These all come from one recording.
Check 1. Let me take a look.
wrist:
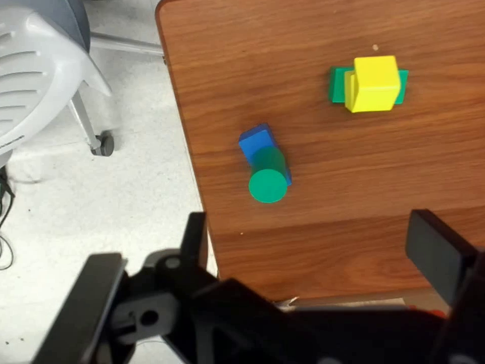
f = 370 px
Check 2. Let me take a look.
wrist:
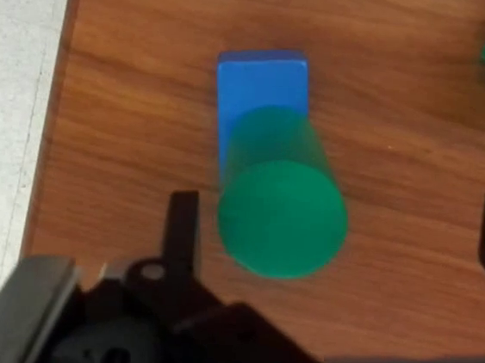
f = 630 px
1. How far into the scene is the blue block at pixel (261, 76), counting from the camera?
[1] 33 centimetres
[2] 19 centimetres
[2] 19 centimetres
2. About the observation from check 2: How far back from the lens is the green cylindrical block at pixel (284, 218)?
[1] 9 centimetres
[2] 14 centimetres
[2] 14 centimetres
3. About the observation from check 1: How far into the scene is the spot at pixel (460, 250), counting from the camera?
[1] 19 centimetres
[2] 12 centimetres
[2] 12 centimetres
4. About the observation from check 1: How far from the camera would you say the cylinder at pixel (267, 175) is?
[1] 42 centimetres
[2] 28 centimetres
[2] 28 centimetres
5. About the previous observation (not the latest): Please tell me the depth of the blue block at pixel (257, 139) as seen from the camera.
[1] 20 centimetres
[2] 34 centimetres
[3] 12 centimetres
[2] 34 centimetres
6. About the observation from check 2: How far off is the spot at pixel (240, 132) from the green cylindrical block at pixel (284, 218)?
5 centimetres
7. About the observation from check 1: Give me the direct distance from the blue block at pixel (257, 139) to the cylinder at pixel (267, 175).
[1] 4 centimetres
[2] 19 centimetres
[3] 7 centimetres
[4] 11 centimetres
[3] 7 centimetres
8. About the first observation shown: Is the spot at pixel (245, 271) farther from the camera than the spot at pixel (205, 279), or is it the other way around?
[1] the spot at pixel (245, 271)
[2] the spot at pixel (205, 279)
[1] the spot at pixel (245, 271)
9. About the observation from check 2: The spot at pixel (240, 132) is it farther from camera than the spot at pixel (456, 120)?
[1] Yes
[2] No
[2] No
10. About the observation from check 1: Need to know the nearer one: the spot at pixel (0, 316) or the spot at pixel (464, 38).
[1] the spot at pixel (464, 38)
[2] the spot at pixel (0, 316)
[1] the spot at pixel (464, 38)
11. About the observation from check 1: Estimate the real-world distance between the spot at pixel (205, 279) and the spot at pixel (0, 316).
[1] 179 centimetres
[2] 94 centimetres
[1] 179 centimetres
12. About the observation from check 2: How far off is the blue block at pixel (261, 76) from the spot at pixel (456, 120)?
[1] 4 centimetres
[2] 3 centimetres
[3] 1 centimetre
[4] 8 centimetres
[4] 8 centimetres
